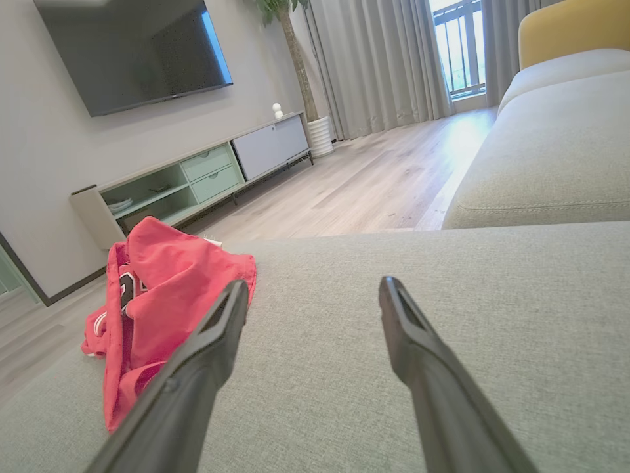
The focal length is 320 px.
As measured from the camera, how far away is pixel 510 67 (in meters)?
2.94

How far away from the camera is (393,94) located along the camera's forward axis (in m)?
3.58

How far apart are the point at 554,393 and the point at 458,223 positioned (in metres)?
0.42

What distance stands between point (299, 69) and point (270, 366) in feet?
11.38

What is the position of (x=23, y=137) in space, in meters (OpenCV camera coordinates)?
(-1.539, -0.524, 1.667)

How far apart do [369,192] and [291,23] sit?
224.7cm

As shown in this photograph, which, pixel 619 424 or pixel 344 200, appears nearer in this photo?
pixel 619 424

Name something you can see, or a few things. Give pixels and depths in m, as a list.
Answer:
- shirt [163,290]: 0.324 m

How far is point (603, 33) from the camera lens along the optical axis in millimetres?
1910

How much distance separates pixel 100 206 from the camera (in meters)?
1.72

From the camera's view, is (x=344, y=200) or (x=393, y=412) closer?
(x=393, y=412)

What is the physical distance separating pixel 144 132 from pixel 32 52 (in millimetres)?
676

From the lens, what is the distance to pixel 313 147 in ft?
11.01

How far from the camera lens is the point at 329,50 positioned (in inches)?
145.41

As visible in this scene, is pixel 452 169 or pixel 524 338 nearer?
pixel 524 338

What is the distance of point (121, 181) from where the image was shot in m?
1.84

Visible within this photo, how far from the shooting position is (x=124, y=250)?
0.40 metres

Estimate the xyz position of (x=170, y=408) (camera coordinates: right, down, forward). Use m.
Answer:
(-0.029, 0.034, 0.061)
